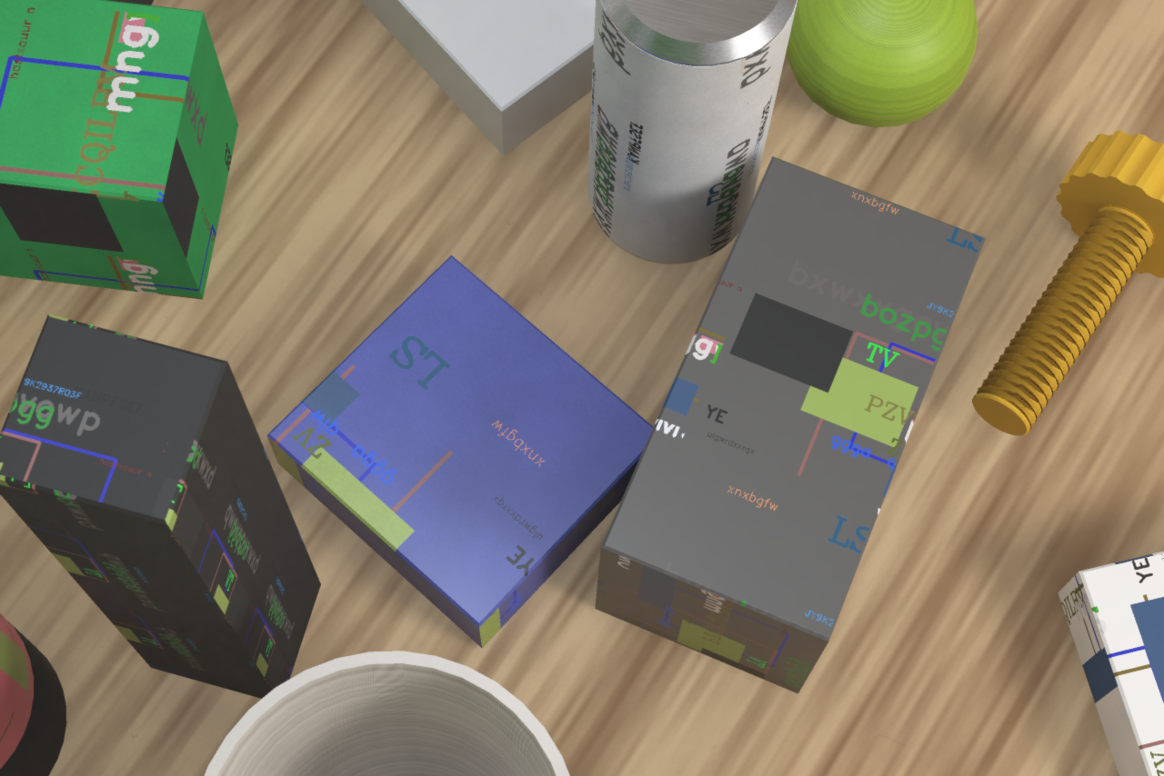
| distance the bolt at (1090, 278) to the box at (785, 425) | 5 inches. |
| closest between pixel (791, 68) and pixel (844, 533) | Pixel (844, 533). |
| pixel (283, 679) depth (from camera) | 22 inches. |
